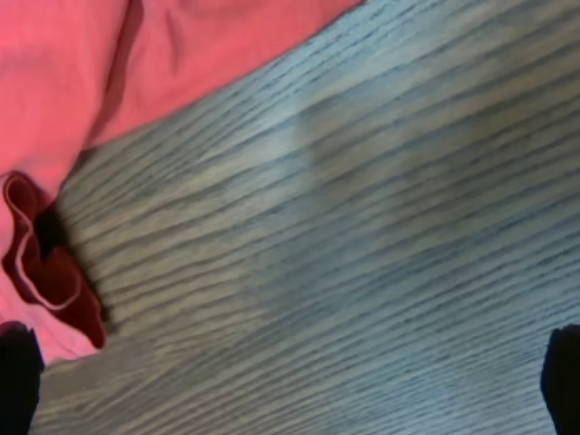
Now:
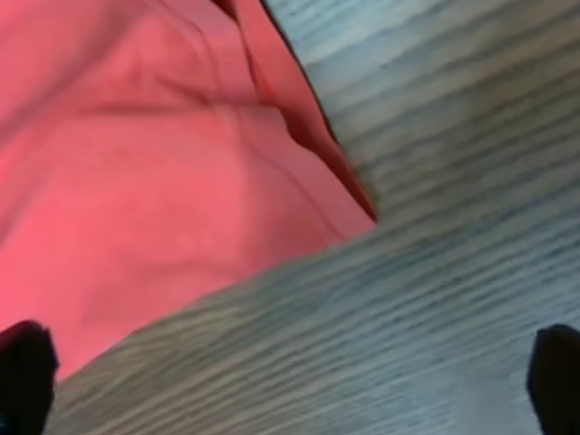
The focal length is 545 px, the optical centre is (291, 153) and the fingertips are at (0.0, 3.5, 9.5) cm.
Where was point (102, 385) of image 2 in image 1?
[140, 382]
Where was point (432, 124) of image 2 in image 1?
[439, 148]
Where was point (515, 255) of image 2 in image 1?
[511, 262]
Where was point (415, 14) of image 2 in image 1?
[425, 52]
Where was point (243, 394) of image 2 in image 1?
[267, 388]
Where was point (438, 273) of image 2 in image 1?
[443, 279]
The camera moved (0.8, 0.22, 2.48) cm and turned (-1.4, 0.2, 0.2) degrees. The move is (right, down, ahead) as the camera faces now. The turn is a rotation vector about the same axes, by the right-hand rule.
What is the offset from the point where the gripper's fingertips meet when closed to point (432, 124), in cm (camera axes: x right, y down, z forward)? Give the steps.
In image 1: (439, 148)
Lens distortion: small
Corrected for the turn = (439, 148) rotated by (1.4, -0.2, -0.2) degrees = (437, 134)
Disparity in y = 134 - 124 = 10 px
Pixels from centre = 134 - 153 = -19 px
Depth = (focal length * move down - pixels from centre * move ahead) / disparity = (545 * 0.22 - (-19) * 2.48) / 10 = (119.9 - (-47.12)) / 10 = 167.02 / 10 = 16.7 cm
Right of the camera = (x - centre x) * depth / focal length = (432 - 291) * 16.7 / 545 = 4.3 cm
Down from the camera = (y - centre y) * depth / focal length = (124 - 153) * 16.7 / 545 = -0.9 cm
Offset = (right, down, depth) - fingertips = (4.3, -0.9, 16.7) - (0.0, 3.5, 9.5) = (4.3, -4.4, 7.2) cm
If I closed now, would that point be between the fingertips? no
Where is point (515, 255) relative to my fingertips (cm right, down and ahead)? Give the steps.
In image 1: (511, 262)
Lens distortion: small
Corrected for the turn = (511, 262) rotated by (1.4, -0.2, -0.2) degrees = (508, 247)
Disparity in y = 247 - 255 = -8 px, too small to triangulate
Depth ≈ 17.2 cm
Right of the camera = (x - centre x) * depth / focal length = (515 - 291) * 17.2 / 545 = 7.1 cm
Down from the camera = (y - centre y) * depth / focal length = (255 - 153) * 17.2 / 545 = 3.2 cm
Offset = (right, down, depth) - fingertips = (7.1, 3.2, 17.2) - (0.0, 3.5, 9.5) = (7.1, -0.3, 7.7) cm
If I closed now, would that point be between the fingertips? no
